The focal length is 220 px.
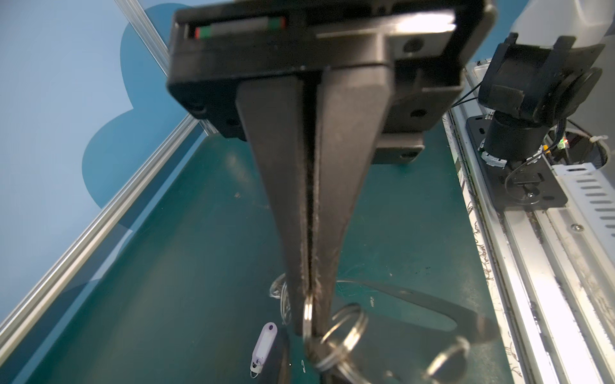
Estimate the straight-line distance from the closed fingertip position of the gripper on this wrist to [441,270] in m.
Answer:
0.250

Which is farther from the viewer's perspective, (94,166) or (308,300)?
(94,166)

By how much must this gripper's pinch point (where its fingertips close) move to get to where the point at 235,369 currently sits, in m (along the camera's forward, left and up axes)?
(0.187, 0.086, -0.138)

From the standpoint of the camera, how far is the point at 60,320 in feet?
1.361

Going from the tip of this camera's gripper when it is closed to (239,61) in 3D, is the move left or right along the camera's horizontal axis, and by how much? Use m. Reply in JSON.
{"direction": "left", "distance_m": 0.018}

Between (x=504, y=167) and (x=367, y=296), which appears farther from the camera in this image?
(x=504, y=167)

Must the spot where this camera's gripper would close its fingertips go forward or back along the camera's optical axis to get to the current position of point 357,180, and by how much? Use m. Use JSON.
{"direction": "back", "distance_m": 0.031}

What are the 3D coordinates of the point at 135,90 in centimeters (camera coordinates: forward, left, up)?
(55.0, 42.7, 29.6)

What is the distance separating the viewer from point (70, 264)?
15.98 inches

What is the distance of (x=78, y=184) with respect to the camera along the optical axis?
45.3 cm

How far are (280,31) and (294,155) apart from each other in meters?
0.033

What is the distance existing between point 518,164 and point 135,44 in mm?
841

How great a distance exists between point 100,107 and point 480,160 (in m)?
0.762

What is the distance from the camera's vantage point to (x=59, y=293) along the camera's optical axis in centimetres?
38.6

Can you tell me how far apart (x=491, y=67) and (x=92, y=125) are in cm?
72.8

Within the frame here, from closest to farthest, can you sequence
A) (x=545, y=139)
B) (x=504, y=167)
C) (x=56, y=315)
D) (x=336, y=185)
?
(x=336, y=185)
(x=545, y=139)
(x=504, y=167)
(x=56, y=315)

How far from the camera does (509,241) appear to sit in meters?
0.269

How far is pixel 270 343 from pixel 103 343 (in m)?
0.327

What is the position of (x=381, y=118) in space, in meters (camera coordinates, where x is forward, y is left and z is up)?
(0.058, -0.021, 0.024)

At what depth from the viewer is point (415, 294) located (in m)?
0.264

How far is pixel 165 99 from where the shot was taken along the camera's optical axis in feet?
2.035

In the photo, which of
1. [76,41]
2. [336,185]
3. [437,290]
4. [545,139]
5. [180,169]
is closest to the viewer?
[336,185]

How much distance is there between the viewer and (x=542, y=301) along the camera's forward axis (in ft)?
0.739

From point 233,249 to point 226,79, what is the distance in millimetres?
369

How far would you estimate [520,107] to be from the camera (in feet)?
0.827

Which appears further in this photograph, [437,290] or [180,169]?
[180,169]

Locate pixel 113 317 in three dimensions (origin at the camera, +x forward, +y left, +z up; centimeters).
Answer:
(40.3, 35.4, -17.9)
